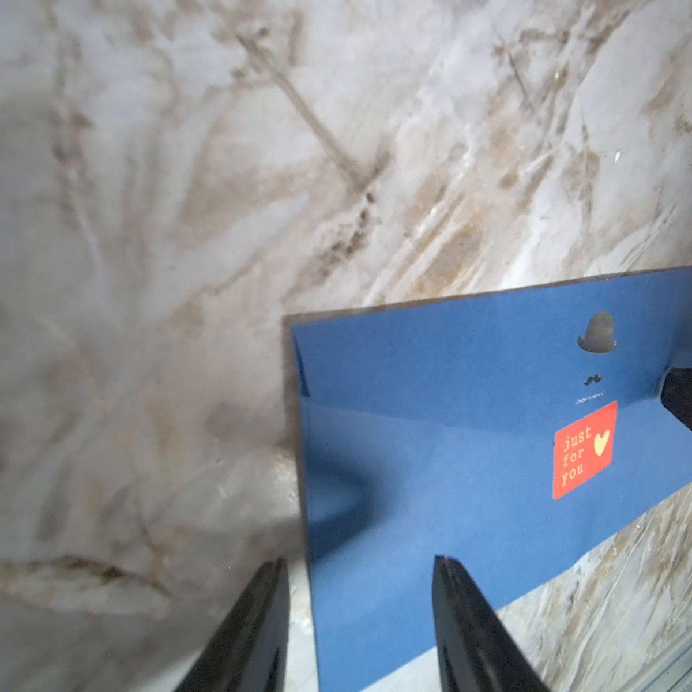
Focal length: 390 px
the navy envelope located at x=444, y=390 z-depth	0.106 meters.
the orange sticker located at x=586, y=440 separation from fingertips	0.100 meters.
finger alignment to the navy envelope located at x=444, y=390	Right 0.022 meters and up 0.032 meters.
